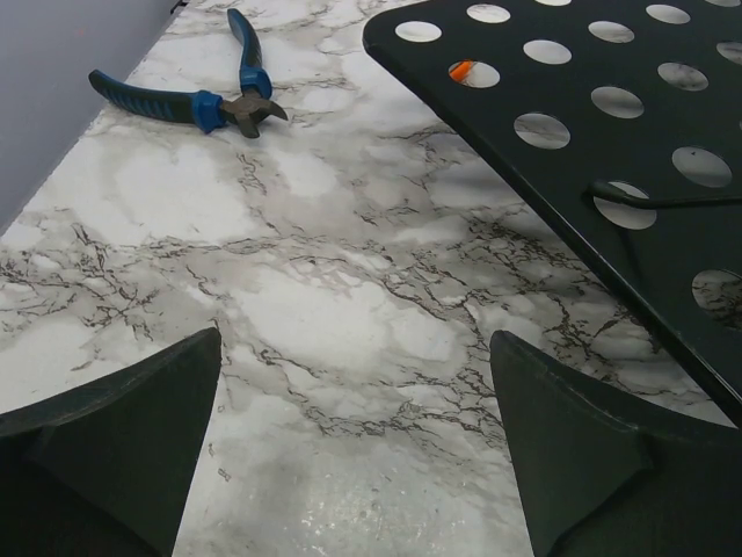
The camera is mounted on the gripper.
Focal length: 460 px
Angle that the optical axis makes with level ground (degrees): 57°
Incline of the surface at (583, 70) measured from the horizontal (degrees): 6°
